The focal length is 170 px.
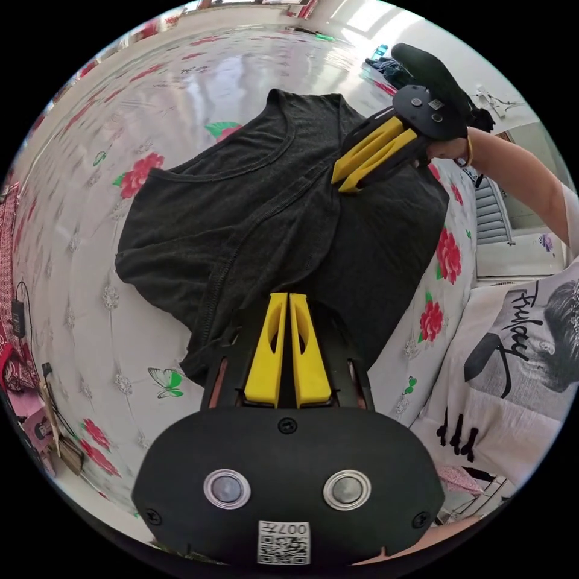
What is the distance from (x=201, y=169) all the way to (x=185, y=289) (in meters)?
0.153

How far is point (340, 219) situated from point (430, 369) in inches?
13.51

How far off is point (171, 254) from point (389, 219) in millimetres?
285

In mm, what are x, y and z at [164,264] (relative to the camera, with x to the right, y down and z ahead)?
(-129, -30, 144)

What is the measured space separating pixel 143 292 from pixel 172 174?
0.483ft

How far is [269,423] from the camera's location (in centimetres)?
4.6

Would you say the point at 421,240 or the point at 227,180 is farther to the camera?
the point at 421,240

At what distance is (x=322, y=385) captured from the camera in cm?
6.4

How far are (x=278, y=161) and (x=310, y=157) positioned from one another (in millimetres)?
49

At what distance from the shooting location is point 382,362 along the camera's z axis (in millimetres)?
227

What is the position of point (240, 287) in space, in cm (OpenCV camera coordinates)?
(-5.2, -0.7, 17.3)

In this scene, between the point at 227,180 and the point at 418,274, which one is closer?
the point at 227,180

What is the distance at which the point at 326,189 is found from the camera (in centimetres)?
20.0

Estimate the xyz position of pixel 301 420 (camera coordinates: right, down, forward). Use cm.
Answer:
(0.4, 4.2, 4.8)

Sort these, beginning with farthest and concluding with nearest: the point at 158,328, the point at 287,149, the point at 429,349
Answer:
the point at 429,349
the point at 287,149
the point at 158,328

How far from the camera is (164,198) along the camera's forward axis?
152 mm

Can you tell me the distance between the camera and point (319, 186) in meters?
0.199

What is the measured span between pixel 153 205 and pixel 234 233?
11.7 cm

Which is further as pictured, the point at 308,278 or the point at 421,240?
the point at 421,240

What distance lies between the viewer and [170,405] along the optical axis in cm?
15.5

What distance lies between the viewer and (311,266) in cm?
19.0

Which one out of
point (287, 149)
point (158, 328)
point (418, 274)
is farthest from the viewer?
point (418, 274)

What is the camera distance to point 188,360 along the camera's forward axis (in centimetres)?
14.3
